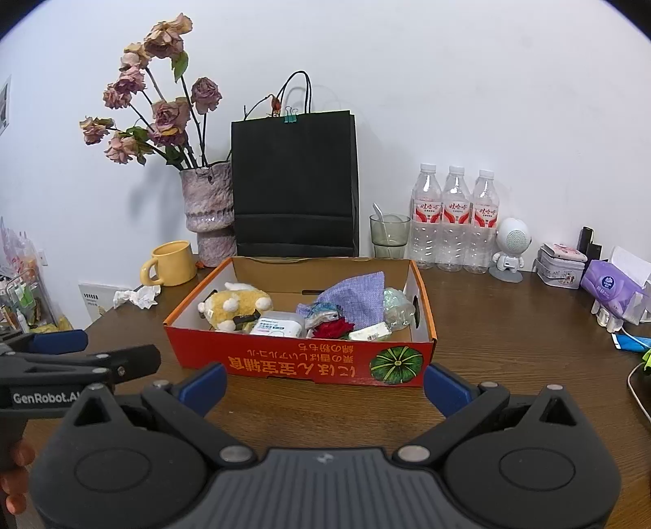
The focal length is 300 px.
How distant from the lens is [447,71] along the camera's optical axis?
46.8cm

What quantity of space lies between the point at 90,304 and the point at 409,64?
1472 mm

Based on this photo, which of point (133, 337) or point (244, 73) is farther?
point (244, 73)

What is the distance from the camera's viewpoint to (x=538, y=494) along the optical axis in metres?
0.036

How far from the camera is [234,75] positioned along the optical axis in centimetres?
55.8

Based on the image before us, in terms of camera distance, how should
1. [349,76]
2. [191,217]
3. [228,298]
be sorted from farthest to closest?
1. [191,217]
2. [349,76]
3. [228,298]

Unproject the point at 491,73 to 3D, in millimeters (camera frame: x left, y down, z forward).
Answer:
(-351, -465, 441)

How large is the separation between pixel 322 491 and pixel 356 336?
0.925 feet

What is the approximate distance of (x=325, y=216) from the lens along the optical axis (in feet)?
1.865

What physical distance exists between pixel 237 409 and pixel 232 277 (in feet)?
0.923

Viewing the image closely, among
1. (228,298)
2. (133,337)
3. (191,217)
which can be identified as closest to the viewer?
(228,298)

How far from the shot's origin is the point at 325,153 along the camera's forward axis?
51.5cm

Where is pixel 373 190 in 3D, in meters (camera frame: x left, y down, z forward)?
(-0.104, -0.227, 0.638)

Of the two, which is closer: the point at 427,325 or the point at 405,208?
the point at 427,325

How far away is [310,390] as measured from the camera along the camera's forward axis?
1.131 feet

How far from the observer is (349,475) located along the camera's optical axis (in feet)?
0.162

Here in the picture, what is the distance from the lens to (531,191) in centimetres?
54.0

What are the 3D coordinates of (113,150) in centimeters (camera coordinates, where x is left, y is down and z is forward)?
(42.9, -28.8, 44.9)

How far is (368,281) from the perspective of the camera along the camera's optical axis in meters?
0.419

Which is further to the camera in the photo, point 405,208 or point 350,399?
point 405,208

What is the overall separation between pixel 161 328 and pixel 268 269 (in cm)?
22.0

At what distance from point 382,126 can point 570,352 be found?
1.836ft

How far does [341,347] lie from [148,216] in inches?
31.35
